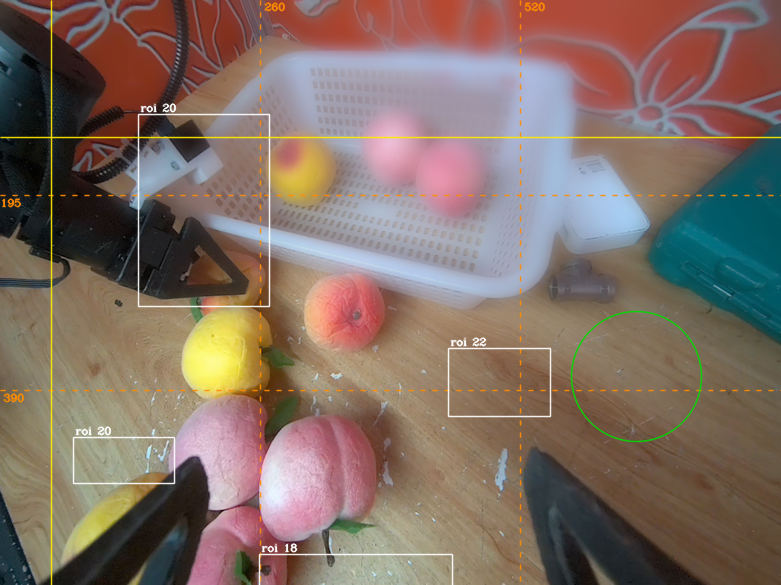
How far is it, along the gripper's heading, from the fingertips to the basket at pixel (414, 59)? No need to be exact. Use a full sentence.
The remaining forward travel before the fingers are even with the basket at pixel (414, 59) is 37 cm.

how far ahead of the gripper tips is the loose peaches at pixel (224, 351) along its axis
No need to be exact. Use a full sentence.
The approach depth from the fingertips to the loose peaches at pixel (224, 351) is about 16 cm.

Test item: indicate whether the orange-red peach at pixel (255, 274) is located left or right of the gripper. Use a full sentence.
Relative to the end effector, the orange-red peach at pixel (255, 274) falls on the left.

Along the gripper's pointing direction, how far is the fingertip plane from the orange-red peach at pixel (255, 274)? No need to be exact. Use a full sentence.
The forward offset of the orange-red peach at pixel (255, 274) from the gripper's fingertips along the tool axis is 26 cm.

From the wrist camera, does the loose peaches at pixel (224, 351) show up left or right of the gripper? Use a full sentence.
To line up with the loose peaches at pixel (224, 351), the gripper must shift left.

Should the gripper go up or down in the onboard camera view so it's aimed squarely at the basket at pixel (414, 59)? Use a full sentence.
Aiming the end effector at the basket at pixel (414, 59) requires, in the camera image, a move up.

